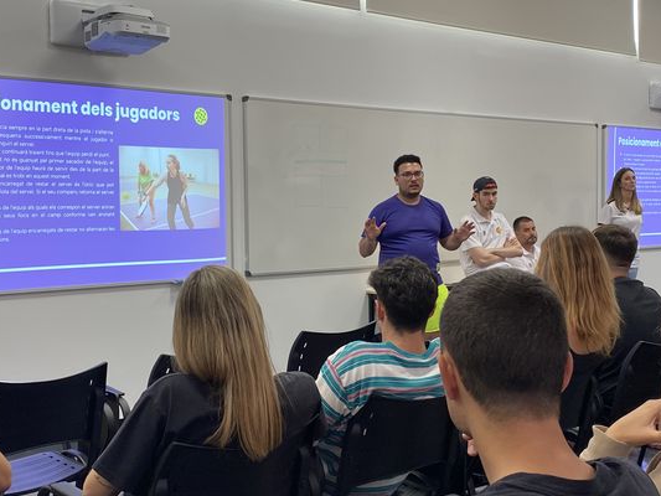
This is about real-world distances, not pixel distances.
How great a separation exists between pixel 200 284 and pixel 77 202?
253cm

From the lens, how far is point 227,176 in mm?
4673

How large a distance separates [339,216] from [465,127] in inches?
54.6

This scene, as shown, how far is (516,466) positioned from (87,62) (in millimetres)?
3861

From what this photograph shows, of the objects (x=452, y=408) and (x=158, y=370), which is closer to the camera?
(x=452, y=408)

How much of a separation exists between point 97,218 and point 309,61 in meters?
1.83

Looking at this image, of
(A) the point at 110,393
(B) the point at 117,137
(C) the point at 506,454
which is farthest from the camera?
(B) the point at 117,137

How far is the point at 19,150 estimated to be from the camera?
392cm

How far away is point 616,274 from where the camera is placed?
2989 millimetres

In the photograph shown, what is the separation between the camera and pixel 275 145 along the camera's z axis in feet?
15.8

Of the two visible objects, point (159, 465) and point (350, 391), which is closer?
point (159, 465)

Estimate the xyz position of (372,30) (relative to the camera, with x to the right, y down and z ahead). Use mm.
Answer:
(309, -1595, 5273)

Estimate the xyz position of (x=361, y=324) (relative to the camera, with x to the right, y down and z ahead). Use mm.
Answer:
(230, 566, 5340)

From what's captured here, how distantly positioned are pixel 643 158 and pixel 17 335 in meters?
5.88

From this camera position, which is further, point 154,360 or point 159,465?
point 154,360

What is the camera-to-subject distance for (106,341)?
4271 millimetres

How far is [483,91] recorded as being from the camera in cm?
587

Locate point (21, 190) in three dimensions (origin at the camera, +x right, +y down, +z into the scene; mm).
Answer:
(-1677, -313, 3943)

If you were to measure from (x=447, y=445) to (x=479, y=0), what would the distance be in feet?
15.0

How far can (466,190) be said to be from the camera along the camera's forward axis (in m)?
5.76

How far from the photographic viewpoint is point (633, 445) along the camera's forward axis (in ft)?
5.01

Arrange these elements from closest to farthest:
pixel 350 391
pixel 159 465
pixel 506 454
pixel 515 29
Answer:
pixel 506 454 → pixel 159 465 → pixel 350 391 → pixel 515 29

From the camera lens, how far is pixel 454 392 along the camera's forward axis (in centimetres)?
101
